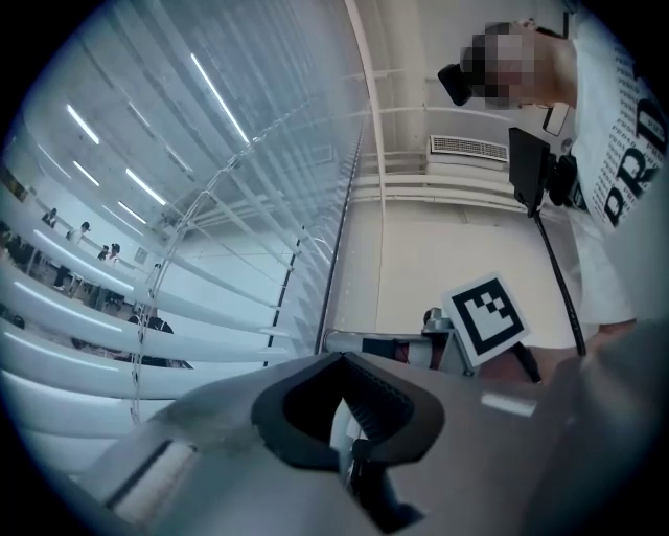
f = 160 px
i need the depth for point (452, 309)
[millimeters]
~112 mm
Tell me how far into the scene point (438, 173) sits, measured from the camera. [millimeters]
~1230 mm
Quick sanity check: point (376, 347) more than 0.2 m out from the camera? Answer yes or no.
No
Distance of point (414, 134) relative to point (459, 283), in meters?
~1.51 m
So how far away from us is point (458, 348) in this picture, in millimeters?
~96 mm
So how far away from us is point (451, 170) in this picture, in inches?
~47 in
